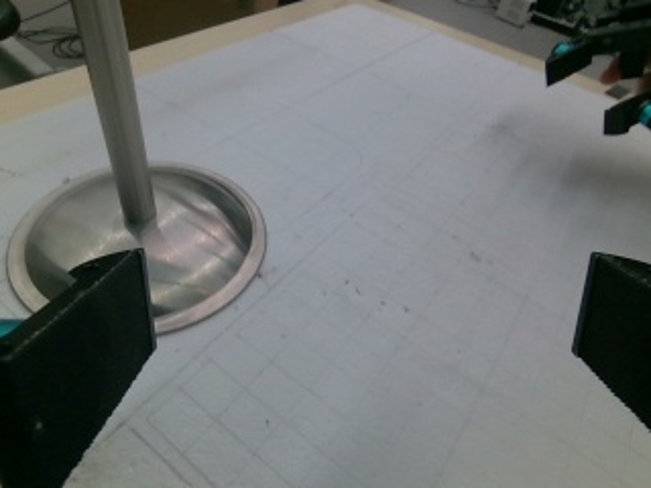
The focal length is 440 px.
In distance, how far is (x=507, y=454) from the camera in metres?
0.21

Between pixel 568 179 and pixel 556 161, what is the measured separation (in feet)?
0.09

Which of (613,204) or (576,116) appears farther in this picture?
(576,116)

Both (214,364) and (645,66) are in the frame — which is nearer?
(214,364)

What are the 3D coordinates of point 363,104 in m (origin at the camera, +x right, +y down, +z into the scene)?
(0.037, -0.137, 0.436)

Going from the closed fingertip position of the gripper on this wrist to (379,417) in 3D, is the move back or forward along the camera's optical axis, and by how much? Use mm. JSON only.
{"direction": "forward", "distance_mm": 100}

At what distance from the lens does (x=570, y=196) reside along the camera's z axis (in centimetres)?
37.6

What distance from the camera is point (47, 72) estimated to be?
148.0 centimetres

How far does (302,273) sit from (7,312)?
6.19 inches

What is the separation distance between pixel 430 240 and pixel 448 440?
13.8 centimetres

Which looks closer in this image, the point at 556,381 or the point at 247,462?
the point at 247,462

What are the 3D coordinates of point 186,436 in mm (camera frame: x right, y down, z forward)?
(-62, 85, 194)

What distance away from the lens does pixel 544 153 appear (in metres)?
0.42

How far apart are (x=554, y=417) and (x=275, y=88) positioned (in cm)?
35.9

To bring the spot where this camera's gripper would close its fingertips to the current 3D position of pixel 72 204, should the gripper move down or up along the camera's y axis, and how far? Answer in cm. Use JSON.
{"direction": "up", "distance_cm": 3.2}

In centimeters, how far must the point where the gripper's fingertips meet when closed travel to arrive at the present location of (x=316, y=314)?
14.1

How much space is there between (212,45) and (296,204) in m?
0.28

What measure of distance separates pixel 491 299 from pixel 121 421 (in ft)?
0.71

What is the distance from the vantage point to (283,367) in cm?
22.4

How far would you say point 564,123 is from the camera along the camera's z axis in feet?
1.55

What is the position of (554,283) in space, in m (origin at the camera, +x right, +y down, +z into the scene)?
(0.154, 0.027, 0.298)

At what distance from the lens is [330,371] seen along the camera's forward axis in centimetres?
22.7

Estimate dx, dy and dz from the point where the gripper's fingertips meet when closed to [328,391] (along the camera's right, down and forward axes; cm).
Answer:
(-0.7, 6.6, 10.5)

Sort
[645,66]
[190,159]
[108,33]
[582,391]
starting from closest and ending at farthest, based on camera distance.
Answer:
1. [108,33]
2. [582,391]
3. [190,159]
4. [645,66]

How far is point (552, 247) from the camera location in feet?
1.06

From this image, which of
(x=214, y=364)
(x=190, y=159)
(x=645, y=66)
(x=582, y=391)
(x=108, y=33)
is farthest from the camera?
(x=645, y=66)

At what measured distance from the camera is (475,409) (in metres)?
0.22
